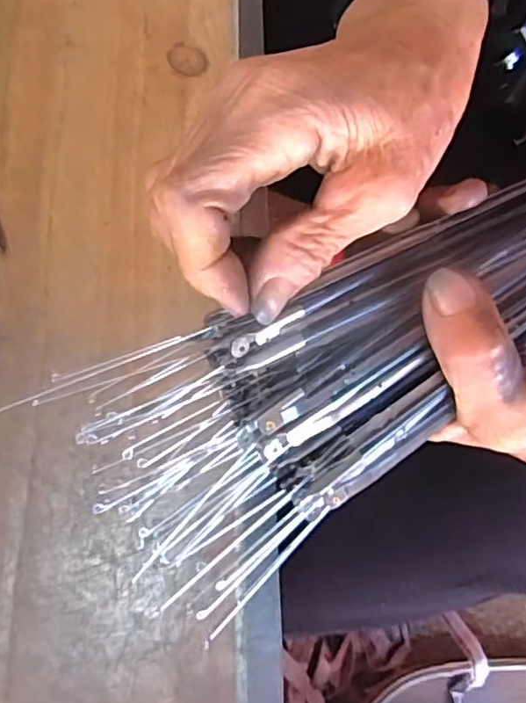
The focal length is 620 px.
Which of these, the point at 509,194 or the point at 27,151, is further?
the point at 27,151

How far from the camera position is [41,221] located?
0.869 feet

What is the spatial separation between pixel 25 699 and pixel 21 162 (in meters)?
0.214

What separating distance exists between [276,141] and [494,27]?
11.9cm

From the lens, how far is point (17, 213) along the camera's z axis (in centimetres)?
26.6

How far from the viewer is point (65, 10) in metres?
0.283

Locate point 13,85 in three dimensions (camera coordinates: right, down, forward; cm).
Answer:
(-11.9, -12.8, 27.6)

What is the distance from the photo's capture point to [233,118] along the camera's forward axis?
0.567ft

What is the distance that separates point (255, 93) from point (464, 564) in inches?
9.81

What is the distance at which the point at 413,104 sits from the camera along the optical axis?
185 mm

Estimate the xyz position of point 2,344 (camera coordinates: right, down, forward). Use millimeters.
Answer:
(-110, -5, 260)

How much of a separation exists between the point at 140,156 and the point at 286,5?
21.9 centimetres

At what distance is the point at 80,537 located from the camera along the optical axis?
9.88 inches

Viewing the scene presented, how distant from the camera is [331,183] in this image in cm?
19.3

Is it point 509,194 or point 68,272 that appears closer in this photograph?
point 509,194

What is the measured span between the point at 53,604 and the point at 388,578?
6.33 inches

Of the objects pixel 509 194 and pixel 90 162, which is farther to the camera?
pixel 90 162

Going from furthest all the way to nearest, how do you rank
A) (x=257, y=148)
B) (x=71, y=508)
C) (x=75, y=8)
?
(x=75, y=8), (x=71, y=508), (x=257, y=148)

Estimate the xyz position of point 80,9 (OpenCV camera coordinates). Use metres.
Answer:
(-0.091, -0.171, 0.284)

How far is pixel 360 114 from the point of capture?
17.6 centimetres

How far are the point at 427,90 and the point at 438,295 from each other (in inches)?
2.62

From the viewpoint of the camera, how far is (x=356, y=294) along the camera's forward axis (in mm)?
218

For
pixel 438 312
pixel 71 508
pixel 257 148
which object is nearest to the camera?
pixel 257 148
